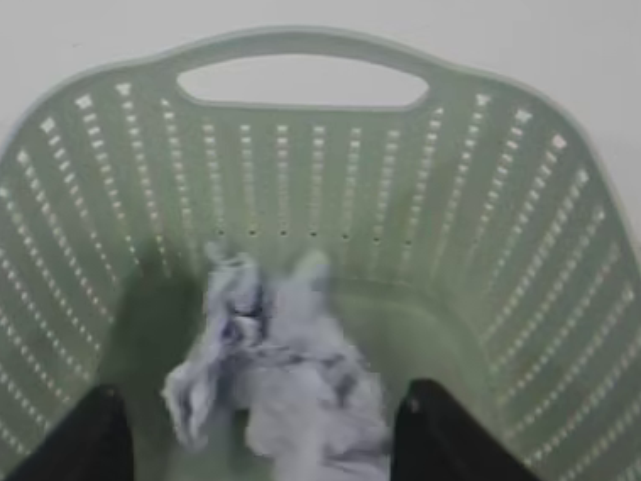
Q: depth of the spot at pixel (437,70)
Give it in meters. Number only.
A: 0.224
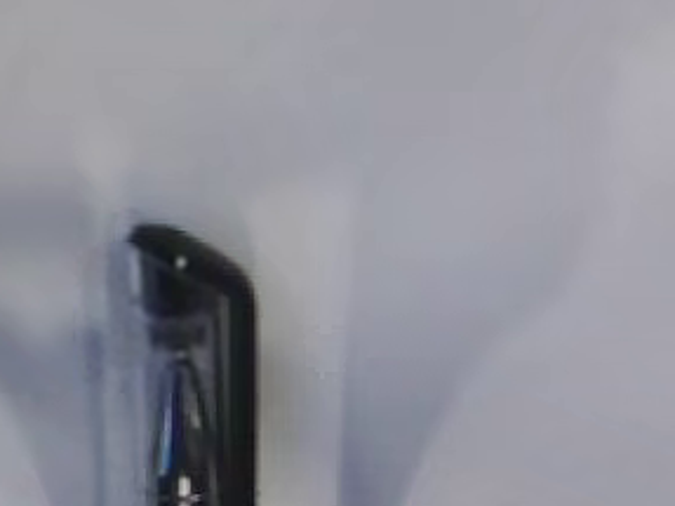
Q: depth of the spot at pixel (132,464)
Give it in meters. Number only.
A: 0.128
